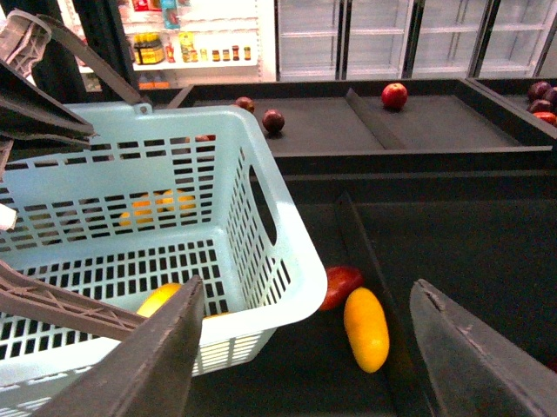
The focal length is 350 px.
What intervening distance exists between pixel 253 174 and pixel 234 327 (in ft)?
0.691

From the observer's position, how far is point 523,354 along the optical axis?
0.226 feet

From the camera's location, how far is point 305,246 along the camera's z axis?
28.1 centimetres

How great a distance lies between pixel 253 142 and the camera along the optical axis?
0.376m

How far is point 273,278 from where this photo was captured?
13.10 inches

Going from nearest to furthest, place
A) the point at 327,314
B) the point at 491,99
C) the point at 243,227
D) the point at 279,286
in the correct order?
the point at 279,286
the point at 243,227
the point at 327,314
the point at 491,99

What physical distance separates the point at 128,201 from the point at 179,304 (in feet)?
1.353

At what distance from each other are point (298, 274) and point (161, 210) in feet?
0.972

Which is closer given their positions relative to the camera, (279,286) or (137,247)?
(279,286)

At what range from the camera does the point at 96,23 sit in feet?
2.411

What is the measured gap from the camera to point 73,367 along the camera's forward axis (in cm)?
19.6

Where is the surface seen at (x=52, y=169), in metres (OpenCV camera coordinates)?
(-0.262, -0.050, 0.398)

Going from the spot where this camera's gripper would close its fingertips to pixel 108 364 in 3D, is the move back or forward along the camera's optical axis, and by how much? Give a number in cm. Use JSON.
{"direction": "back", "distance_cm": 3.5}

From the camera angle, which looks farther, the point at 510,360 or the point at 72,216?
the point at 72,216

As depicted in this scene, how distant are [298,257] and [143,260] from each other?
301 millimetres

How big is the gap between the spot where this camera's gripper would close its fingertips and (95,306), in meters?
0.134

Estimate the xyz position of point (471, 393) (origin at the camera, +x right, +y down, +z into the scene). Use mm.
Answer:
(41, 39, 73)

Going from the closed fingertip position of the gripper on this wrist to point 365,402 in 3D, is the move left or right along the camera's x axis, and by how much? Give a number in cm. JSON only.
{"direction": "right", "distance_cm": 10.4}

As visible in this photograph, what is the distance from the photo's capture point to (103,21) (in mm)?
740

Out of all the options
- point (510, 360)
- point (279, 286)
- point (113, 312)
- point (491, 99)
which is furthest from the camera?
point (491, 99)

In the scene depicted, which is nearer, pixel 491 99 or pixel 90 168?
pixel 90 168

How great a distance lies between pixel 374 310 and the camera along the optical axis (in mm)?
508

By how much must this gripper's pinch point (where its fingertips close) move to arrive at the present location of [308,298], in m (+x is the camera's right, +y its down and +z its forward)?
(0.013, 0.037, 0.140)

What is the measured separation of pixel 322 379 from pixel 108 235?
0.357 metres

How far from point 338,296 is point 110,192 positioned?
1.230ft

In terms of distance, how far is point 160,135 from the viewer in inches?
16.14

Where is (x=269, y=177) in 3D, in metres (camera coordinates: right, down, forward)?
(-0.009, -0.035, 0.341)
